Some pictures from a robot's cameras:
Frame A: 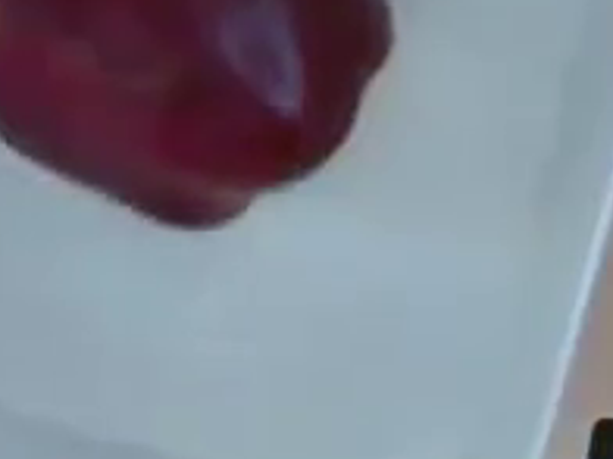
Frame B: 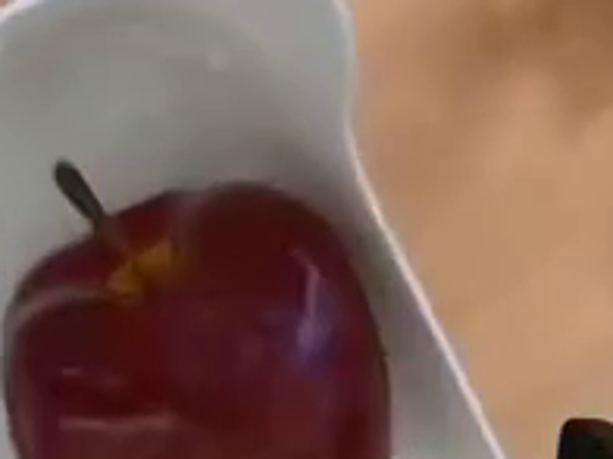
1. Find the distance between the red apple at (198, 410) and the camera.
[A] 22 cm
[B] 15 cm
B
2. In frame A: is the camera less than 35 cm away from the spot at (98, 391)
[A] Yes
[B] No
A
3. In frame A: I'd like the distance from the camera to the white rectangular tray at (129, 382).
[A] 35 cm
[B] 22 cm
B
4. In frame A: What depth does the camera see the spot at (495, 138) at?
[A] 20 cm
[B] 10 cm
A
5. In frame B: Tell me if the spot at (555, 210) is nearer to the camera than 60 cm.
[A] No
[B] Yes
B
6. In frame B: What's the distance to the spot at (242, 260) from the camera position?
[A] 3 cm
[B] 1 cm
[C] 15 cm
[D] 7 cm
C
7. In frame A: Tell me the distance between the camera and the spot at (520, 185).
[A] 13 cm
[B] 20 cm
B
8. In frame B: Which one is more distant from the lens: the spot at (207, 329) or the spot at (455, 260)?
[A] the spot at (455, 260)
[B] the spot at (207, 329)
A
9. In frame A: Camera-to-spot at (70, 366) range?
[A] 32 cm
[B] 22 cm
B
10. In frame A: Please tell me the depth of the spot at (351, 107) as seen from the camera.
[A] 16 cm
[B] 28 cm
A
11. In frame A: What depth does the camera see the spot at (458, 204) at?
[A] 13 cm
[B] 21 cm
B
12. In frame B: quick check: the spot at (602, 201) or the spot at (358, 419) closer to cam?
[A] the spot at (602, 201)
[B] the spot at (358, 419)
B
